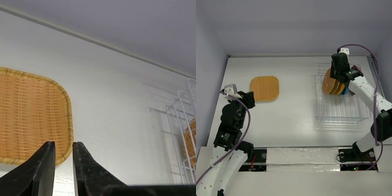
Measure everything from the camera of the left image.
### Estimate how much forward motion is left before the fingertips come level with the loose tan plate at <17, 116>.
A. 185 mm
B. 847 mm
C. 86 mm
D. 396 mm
A.

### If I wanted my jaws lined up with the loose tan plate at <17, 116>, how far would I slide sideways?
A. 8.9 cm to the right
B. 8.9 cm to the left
B.

